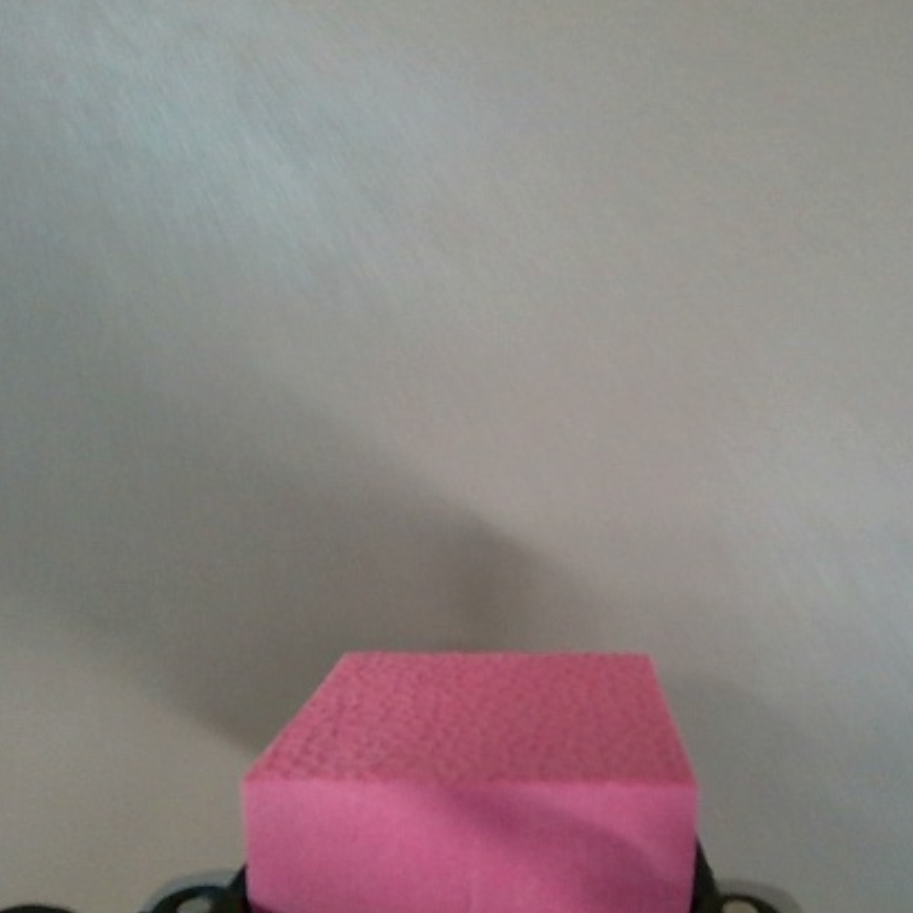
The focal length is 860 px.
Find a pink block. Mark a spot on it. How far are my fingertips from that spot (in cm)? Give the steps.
Where the fingertips would meet: pixel (490, 857), depth ≈ 16.4 cm
Pink block: pixel (471, 821), depth ≈ 10.7 cm
Ahead = object depth - fingertip depth = 10.7 - 16.4 = -5.7 cm
Right of the fingertips ≈ 0.1 cm
Down from the fingertips ≈ -2.6 cm
Total distance = sqrt(ahead^2 + right^2 + down^2) = sqrt((-5.7)^2 + 0.1^2 + (-2.6)^2) = 6.3 cm
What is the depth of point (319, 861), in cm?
10.8
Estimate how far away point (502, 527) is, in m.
0.209
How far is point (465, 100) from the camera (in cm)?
19.5
